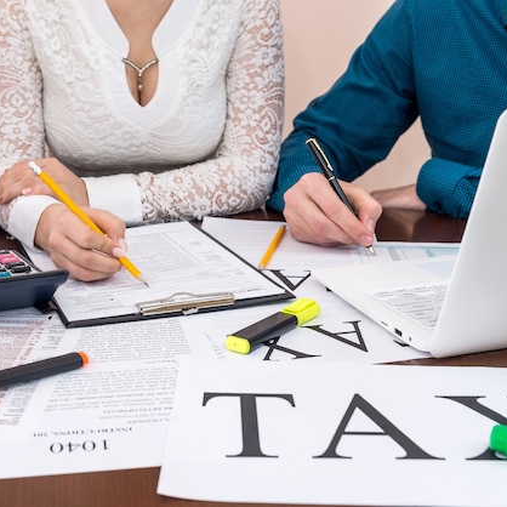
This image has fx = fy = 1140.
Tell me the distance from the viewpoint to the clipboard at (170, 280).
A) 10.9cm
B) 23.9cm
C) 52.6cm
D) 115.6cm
D
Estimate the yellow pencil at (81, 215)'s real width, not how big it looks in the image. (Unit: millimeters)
7mm.
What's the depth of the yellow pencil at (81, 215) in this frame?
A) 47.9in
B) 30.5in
A
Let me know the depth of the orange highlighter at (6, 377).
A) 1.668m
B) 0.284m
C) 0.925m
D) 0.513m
C
